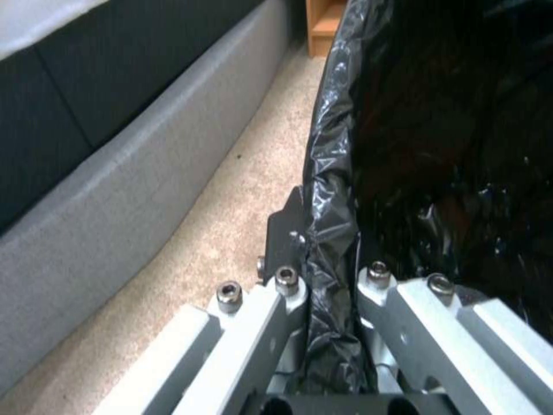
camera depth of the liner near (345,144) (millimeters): 119
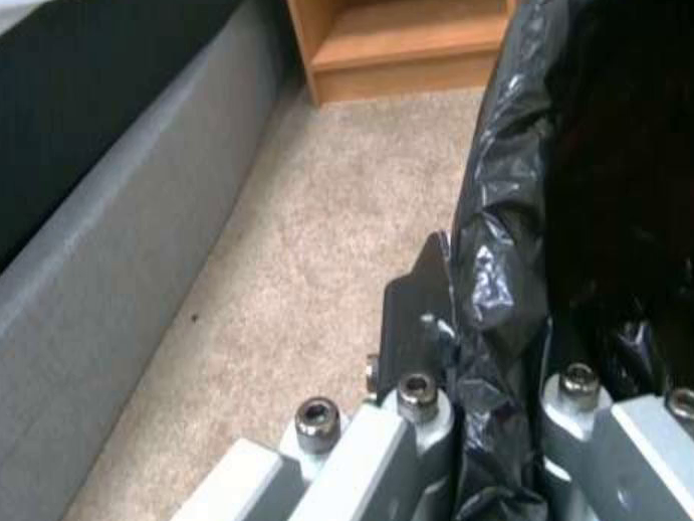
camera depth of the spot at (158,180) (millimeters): 657
